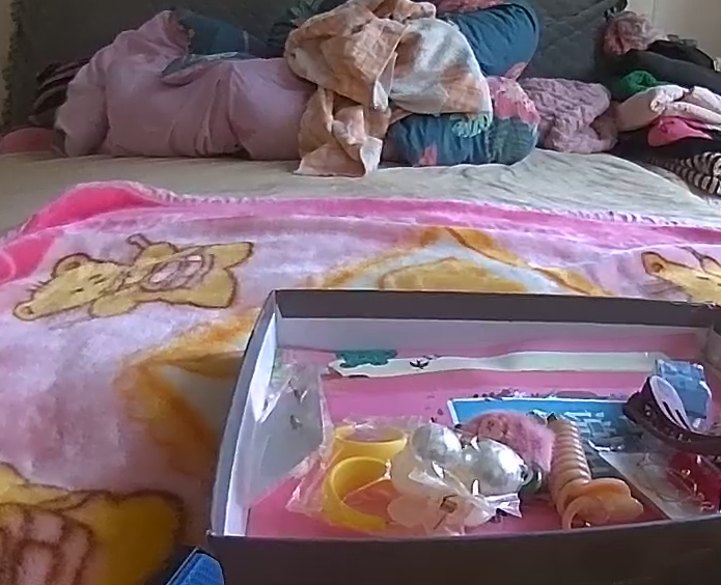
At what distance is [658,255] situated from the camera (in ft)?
2.039

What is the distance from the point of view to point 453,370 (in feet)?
1.196

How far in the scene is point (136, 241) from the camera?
62.7 centimetres

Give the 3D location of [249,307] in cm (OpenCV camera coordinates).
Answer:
(-8.1, 1.0, 46.3)

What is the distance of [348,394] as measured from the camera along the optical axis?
0.336m

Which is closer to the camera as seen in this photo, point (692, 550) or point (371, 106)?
point (692, 550)

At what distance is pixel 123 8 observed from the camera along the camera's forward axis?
1.948 m

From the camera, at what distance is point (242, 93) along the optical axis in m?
1.261

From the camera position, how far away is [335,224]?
642 mm

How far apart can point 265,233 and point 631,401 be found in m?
0.430

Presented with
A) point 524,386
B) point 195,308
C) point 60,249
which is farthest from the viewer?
point 60,249

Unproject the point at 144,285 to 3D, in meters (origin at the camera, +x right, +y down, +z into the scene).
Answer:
(-0.180, -0.009, 0.511)

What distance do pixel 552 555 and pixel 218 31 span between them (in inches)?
76.62

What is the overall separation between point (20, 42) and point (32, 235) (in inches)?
73.71

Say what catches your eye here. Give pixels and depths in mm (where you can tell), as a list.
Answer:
- grey headboard (86,0): 1947 mm
- orange spiral hair tie (574,477)
- dark hair clip (683,436): 242 mm
- yellow ring (356,482)

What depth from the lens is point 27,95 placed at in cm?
199.9

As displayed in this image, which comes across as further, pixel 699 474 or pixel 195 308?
pixel 195 308

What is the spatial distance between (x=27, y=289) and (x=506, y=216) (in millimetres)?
538
